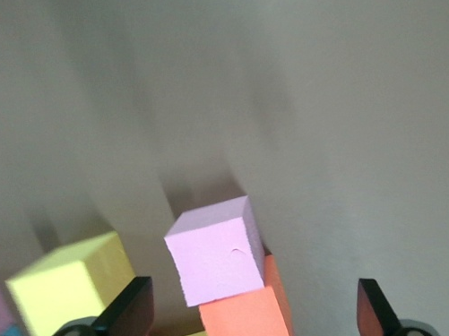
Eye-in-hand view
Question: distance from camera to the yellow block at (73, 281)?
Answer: about 10.2 in

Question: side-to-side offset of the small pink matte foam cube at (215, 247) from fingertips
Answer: left: 1.3 in

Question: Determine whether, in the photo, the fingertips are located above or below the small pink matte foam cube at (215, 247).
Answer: below

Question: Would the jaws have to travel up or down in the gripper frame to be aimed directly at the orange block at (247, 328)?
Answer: down

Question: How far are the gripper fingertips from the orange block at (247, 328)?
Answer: about 4.5 in

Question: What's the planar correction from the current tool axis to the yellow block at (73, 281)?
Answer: left: 5.6 in and down: 1.3 in

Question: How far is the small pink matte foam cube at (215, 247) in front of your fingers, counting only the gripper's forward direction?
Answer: about 3.3 in

